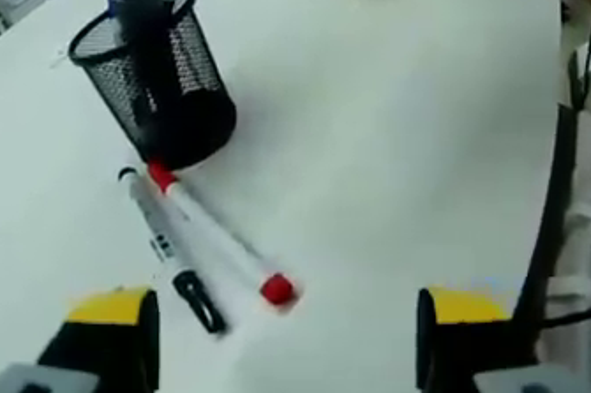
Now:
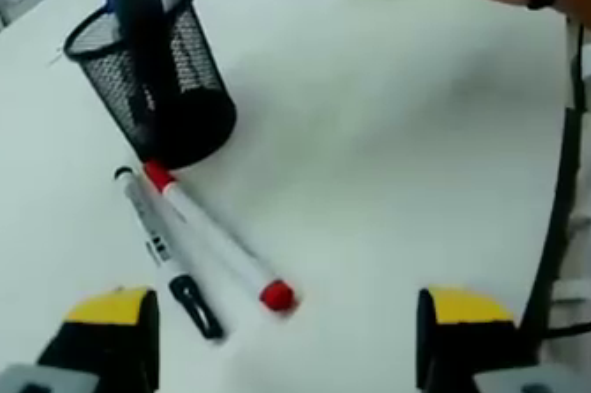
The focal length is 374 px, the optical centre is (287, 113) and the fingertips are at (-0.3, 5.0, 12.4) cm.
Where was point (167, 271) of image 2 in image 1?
[170, 267]
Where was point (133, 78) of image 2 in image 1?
[136, 81]
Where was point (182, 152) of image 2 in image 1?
[184, 152]
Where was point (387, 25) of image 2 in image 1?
[387, 24]
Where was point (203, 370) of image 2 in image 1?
[207, 366]
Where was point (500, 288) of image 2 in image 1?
[496, 286]
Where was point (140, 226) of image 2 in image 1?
[144, 224]
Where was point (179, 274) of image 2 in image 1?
[182, 270]
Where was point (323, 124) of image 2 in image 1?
[326, 123]
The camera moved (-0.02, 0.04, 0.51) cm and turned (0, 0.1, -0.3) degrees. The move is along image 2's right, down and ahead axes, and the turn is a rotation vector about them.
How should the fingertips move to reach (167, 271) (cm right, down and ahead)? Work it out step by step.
In image 1: (170, 267)
Lens distortion: too large to triangulate
Depth ≈ 16.6 cm
Right of the camera ≈ -6.0 cm
Down from the camera ≈ 7.8 cm
From the fingertips = (right, down, depth) - fingertips = (-6.0, 7.8, 16.6) - (-0.3, 5.0, 12.4) = (-5.7, 2.8, 4.2) cm
Is that point where the fingertips would close? no
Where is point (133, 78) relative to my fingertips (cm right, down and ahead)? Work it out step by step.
In image 1: (136, 81)
Lens distortion: small
Corrected for the turn = (136, 81) rotated by (0, -0.1, 0.3) degrees = (135, 80)
Shift in x = 135 - 133 = 2 px, too small to triangulate
Depth ≈ 19.2 cm
Right of the camera ≈ -8.5 cm
Down from the camera ≈ -2.0 cm
From the fingertips = (right, down, depth) - fingertips = (-8.5, -2.0, 19.2) - (-0.3, 5.0, 12.4) = (-8.2, -7.0, 6.8) cm
Is that point where the fingertips would close? no
